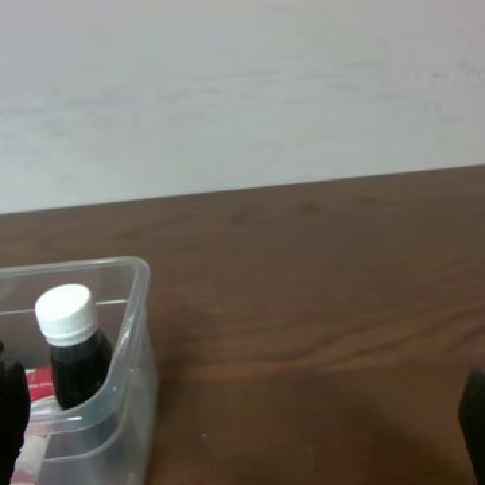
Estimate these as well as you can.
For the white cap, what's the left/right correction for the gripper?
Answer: Left 9.0 centimetres.
